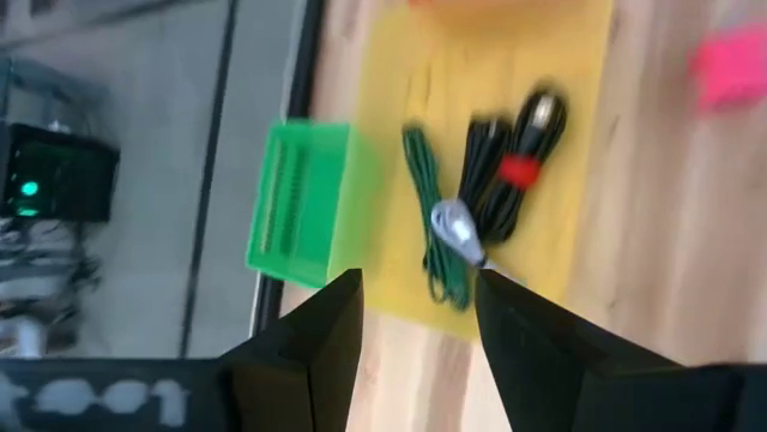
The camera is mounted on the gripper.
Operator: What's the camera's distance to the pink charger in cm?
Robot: 23.5
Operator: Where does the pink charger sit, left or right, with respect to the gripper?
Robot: right
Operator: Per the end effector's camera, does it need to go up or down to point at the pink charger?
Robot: up
